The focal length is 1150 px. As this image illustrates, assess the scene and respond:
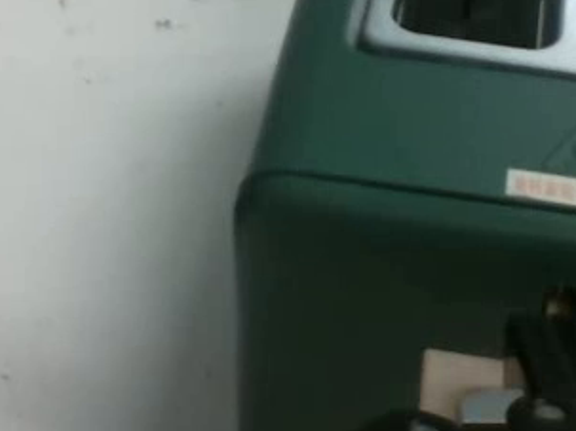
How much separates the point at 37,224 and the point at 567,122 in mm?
231

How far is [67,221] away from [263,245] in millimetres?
199

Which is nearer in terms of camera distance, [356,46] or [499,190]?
[499,190]

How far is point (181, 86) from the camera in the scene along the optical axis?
0.438m

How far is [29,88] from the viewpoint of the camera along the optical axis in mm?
437

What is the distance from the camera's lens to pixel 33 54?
1.471 ft

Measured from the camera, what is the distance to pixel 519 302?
0.209 meters

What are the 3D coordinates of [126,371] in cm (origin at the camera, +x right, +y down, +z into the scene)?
(-5.0, 4.8, 36.3)

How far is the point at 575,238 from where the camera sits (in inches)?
7.78

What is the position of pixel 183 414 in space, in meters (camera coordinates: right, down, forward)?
(-0.031, 0.060, 0.353)

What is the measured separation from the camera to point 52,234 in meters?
0.395

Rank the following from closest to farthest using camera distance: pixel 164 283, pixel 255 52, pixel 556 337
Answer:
1. pixel 556 337
2. pixel 164 283
3. pixel 255 52

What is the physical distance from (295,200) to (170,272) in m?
0.186

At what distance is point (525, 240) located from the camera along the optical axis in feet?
0.651

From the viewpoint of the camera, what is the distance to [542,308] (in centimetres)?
20.8

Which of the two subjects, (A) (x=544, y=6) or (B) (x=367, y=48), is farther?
(A) (x=544, y=6)

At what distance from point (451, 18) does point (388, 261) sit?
18.7 cm

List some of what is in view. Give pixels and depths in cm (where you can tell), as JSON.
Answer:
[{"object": "toaster", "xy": [569, 266], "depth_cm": 20.0}, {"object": "pale lever", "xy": [472, 380]}]
